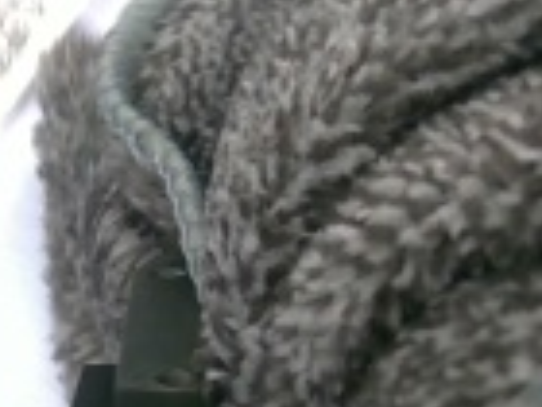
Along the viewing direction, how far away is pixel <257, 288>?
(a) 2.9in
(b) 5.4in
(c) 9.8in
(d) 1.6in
(a)
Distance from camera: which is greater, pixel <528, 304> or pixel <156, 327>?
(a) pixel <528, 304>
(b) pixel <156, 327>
(b)
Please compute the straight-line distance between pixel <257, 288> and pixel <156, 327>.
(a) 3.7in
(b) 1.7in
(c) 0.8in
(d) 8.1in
(c)
